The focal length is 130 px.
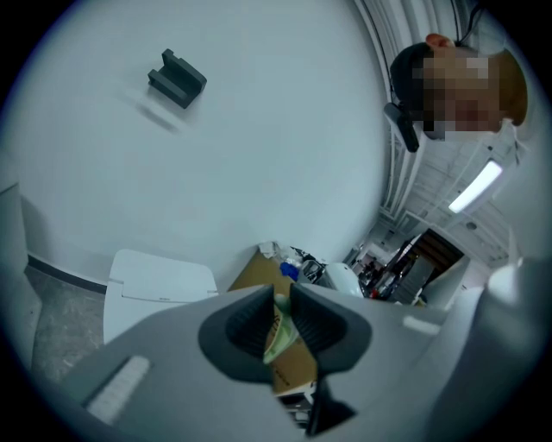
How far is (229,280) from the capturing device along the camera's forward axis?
892 mm

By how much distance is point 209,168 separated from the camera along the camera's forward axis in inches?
18.37

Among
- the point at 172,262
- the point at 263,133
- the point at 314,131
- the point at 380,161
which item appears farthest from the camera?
the point at 380,161

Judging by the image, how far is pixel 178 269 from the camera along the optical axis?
42.8 centimetres

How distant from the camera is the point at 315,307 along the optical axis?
7.8 cm

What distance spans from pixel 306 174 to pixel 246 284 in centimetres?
85.2

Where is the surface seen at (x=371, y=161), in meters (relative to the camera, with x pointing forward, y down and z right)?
(1.316, -0.740, 1.138)

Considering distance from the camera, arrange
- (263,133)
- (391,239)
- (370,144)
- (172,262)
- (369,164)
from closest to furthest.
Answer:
(172,262) → (263,133) → (370,144) → (369,164) → (391,239)

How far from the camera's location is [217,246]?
68.2cm

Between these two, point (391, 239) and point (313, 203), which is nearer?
point (313, 203)

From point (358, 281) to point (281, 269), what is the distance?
1.626 feet

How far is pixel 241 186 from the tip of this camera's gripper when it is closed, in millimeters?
559

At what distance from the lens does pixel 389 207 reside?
277.9cm

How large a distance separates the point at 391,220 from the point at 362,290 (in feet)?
13.384

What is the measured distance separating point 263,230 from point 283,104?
2.298ft

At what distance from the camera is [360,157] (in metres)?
1.108

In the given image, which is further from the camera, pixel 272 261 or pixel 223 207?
pixel 272 261

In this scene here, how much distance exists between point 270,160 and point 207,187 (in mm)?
324

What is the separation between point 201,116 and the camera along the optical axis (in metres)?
0.347

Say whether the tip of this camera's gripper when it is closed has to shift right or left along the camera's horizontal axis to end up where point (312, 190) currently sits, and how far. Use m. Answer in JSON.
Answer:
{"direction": "right", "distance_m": 0.241}

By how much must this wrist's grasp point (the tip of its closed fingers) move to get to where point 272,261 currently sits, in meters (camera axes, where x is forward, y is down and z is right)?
(0.674, 0.196, -0.048)

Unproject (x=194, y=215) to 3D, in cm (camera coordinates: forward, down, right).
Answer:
(52.2, -2.5, -37.7)

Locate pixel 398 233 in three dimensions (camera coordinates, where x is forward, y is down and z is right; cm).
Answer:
(364.2, 44.4, 428.0)

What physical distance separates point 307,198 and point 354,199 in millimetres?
980

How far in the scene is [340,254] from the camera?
253.8cm

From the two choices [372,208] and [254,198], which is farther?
[372,208]

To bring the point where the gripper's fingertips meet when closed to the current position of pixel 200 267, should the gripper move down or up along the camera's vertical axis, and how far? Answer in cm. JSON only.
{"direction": "down", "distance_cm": 15.9}
